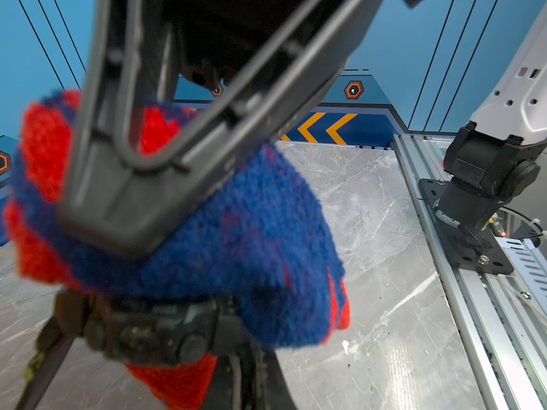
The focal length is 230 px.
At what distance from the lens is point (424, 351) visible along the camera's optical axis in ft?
0.903

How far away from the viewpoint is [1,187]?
377mm

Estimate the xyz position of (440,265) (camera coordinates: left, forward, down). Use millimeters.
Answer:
(-238, 362, 81)

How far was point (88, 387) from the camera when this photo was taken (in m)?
0.229

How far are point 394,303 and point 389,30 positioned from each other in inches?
21.48

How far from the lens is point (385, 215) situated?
435 millimetres

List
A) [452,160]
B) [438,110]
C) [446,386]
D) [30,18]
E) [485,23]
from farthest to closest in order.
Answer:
[438,110], [485,23], [30,18], [452,160], [446,386]

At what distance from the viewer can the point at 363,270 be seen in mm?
349

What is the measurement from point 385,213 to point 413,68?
366 millimetres

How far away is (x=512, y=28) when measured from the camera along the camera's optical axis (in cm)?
51.1

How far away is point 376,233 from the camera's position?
0.403m

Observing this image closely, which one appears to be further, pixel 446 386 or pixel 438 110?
pixel 438 110

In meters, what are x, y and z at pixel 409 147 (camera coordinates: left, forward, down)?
(-0.336, 0.618, -0.136)

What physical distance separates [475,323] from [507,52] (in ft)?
1.793

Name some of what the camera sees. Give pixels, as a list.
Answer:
- cloth (240, 242)
- dark watch (141, 333)

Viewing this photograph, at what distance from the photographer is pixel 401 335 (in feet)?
0.939

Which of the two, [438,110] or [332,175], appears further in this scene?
[438,110]

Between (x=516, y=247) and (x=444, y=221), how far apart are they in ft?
0.308
